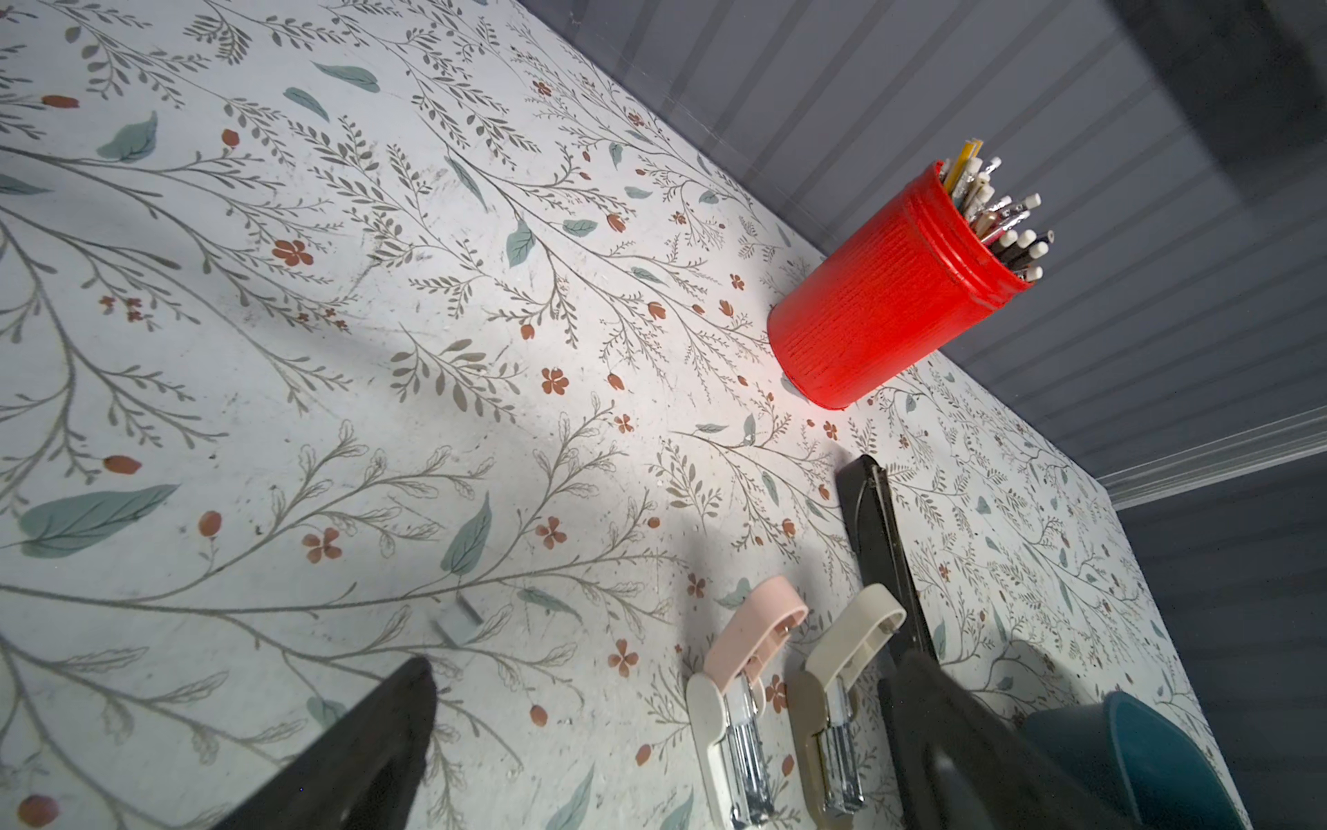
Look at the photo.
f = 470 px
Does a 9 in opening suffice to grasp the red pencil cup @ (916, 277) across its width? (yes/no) yes
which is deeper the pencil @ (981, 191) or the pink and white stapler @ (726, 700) the pencil
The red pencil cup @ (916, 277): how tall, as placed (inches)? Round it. 6 in
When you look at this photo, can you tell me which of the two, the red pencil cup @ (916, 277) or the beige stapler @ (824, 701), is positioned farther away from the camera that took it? the red pencil cup
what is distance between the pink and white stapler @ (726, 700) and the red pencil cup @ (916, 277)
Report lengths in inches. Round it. 10 in
